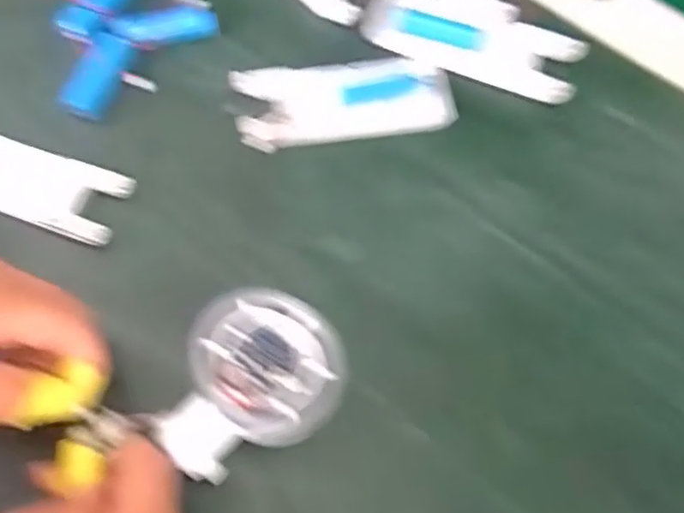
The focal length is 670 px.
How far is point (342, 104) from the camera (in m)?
0.361
